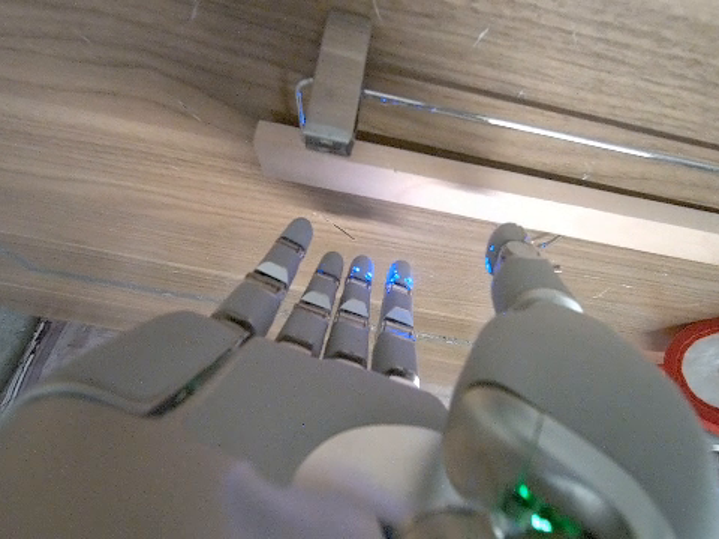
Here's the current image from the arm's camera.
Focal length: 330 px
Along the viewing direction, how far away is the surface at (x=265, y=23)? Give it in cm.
It's 14.0cm away.
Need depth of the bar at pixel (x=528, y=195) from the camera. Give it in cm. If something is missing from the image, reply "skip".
It's roughly 16.8cm from the lens.
